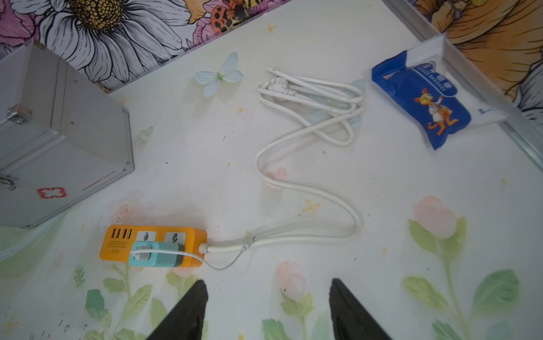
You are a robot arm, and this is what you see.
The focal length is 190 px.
[INFO] pixel (120, 131) distance from viewpoint (inches): 14.7
[INFO] pixel (207, 267)–pixel (358, 82) distance (inches): 14.1
[INFO] depth reading for pixel (294, 123) (inches): 12.7
[INFO] camera range to pixel (303, 110) (inches): 12.7
